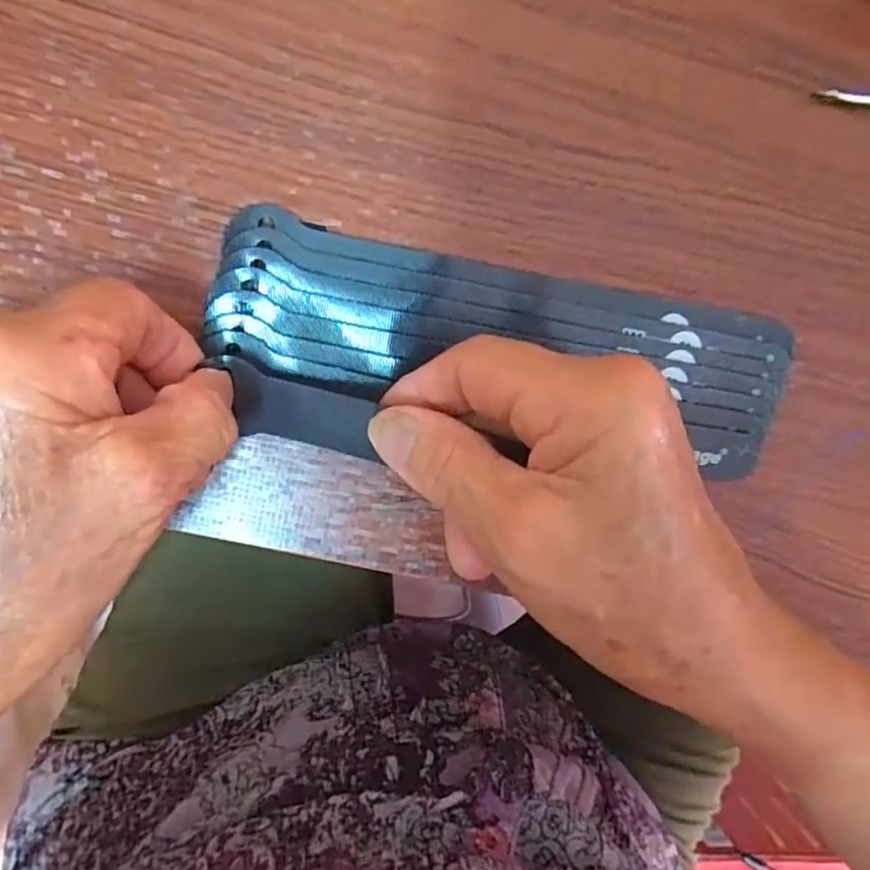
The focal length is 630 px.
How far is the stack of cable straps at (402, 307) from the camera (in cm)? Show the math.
Edges: (207, 303), (768, 434)
Physical size ≈ 19.7 cm
Apparent size = sqrt((768 - 207)^2 + (434 - 303)^2) = 576 px
Depth = focal length * physical size / apparent size = 630 * 19.7 / 576 = 21.5 cm
